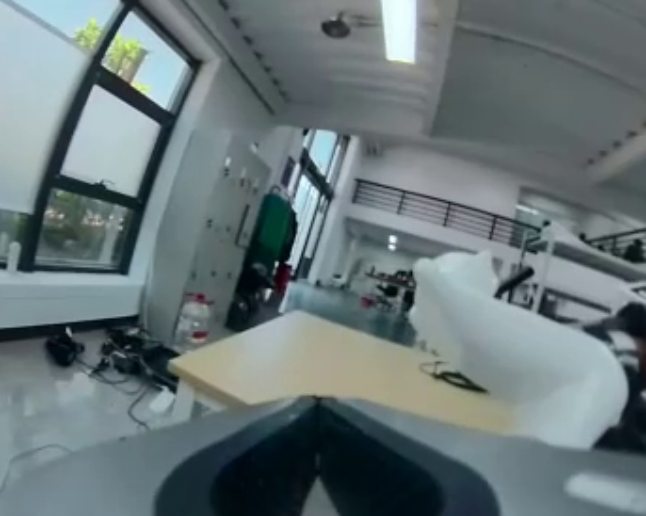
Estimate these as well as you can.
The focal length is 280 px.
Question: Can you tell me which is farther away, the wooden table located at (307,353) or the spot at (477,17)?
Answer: the spot at (477,17)

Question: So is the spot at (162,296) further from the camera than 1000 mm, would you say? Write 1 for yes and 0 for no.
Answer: 1

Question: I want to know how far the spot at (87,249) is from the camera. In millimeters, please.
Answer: 1862 mm

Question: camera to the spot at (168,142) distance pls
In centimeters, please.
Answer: 221.1 cm

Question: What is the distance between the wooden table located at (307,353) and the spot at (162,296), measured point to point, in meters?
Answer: 1.722 m

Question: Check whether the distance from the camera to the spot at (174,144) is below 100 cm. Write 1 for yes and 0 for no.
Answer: 0

